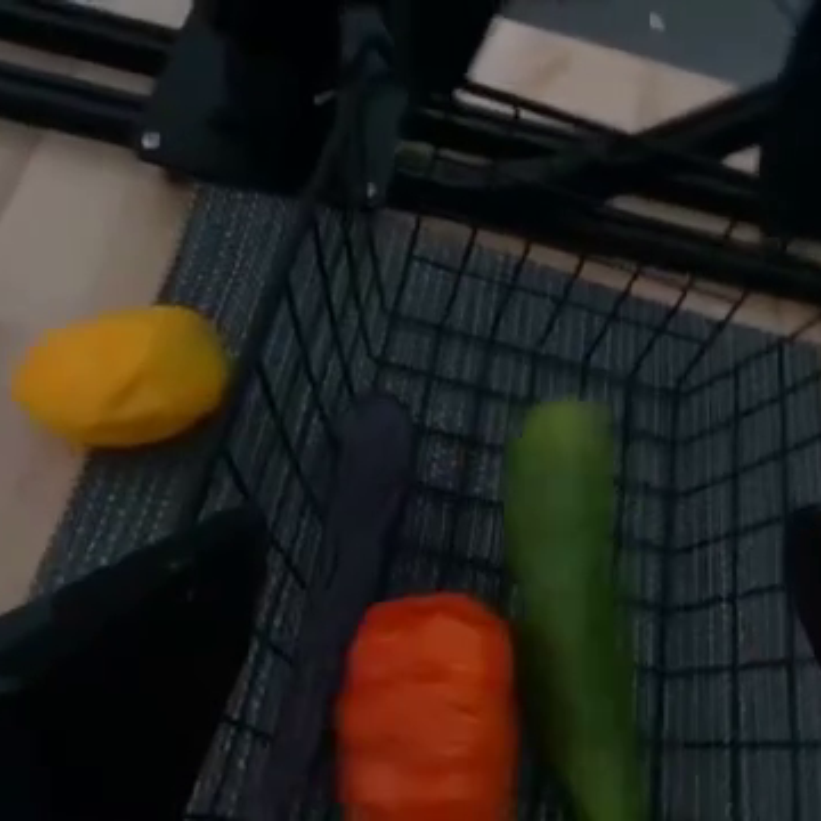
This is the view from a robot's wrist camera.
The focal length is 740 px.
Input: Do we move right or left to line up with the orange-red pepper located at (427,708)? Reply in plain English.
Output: In this image, the orange-red pepper located at (427,708) sits on the gripper's left.
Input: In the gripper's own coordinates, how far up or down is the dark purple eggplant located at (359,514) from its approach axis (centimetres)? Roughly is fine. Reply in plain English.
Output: For the arm to point straight at the dark purple eggplant located at (359,514), its up/down shift in gripper coordinates is 9 cm down.
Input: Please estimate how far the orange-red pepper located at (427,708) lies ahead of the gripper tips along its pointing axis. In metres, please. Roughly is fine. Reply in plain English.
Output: The gripper's remaining advance to be level with the orange-red pepper located at (427,708) is 0.09 m.
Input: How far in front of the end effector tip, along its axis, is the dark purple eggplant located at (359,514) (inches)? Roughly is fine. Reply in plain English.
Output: The forward distance from the fingertips along the tool axis to the dark purple eggplant located at (359,514) is 7 in.
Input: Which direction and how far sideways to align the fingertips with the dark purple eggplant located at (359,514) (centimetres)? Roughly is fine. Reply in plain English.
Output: The left/right gap between the gripper fingers and the dark purple eggplant located at (359,514) measures 6 cm to the left.
